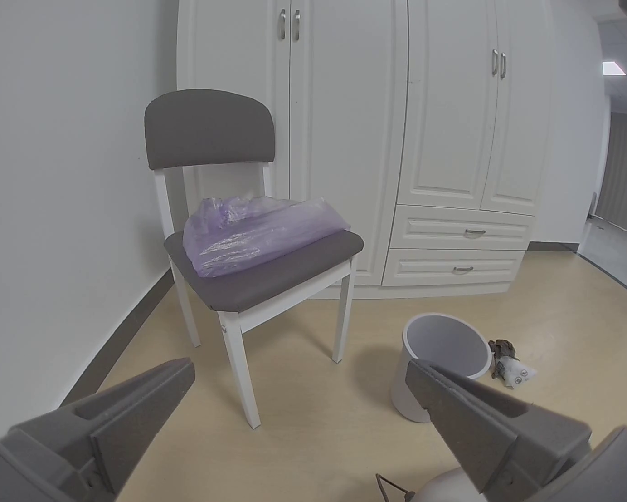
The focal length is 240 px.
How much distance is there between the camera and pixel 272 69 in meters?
0.63

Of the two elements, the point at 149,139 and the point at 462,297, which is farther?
the point at 462,297

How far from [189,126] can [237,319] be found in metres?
0.48

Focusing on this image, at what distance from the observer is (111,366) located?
58.3cm

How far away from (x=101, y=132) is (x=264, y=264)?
0.73m

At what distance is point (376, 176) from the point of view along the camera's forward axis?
0.81 m

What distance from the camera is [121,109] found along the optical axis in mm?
599

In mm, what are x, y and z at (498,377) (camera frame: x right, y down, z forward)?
(646, 436, 632)

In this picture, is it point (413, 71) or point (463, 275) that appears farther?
point (463, 275)

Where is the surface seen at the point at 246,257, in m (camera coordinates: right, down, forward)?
(-0.103, 0.009, 0.353)

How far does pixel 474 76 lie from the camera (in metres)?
0.64

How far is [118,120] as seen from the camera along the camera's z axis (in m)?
0.60

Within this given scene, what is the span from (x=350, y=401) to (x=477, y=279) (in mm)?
874

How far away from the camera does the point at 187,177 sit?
2.532 feet

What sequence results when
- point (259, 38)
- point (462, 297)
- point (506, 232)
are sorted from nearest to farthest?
point (259, 38)
point (506, 232)
point (462, 297)

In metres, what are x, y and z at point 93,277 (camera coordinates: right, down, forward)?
(-0.687, 0.085, 0.554)

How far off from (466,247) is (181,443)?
1.25 m

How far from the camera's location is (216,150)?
0.57m

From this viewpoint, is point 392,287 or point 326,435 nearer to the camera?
point 326,435

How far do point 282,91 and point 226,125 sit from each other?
242mm

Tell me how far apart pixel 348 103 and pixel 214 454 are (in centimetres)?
107.9

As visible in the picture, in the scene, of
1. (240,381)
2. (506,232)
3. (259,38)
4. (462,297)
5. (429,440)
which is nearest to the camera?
(240,381)

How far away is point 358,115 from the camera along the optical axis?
71.5 cm
